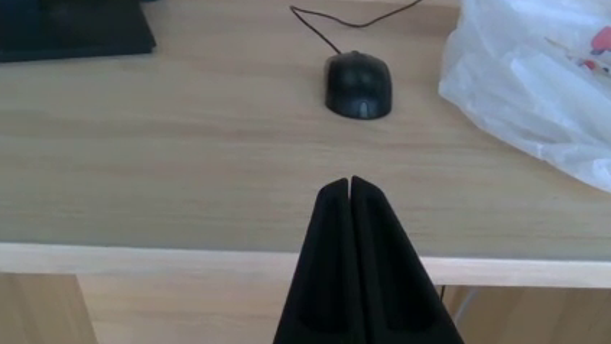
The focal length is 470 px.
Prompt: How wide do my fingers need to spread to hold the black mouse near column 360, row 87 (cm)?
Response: About 4.8 centimetres across.

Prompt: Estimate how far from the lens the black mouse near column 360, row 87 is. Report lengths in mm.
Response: Around 345 millimetres.

